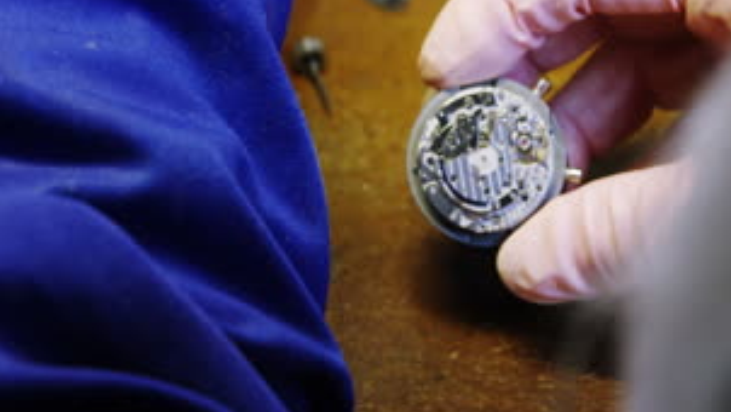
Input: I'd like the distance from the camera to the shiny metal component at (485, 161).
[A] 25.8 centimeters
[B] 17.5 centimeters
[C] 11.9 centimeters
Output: [A]
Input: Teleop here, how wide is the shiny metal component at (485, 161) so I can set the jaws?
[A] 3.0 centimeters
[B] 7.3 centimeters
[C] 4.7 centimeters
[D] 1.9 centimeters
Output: [A]
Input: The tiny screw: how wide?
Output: 0.6 centimeters
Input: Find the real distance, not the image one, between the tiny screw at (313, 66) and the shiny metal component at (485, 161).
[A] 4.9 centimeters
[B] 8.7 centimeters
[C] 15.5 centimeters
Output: [A]
